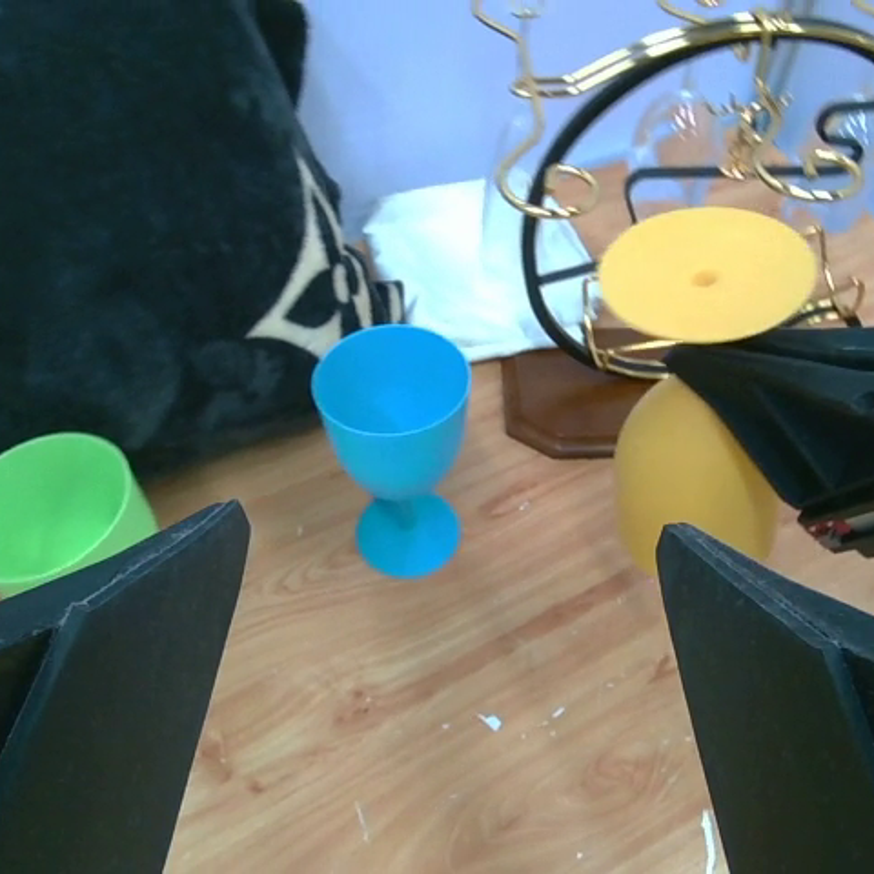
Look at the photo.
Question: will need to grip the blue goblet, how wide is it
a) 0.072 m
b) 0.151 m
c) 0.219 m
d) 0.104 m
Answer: a

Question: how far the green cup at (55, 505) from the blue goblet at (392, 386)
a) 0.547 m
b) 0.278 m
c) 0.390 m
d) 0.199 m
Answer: d

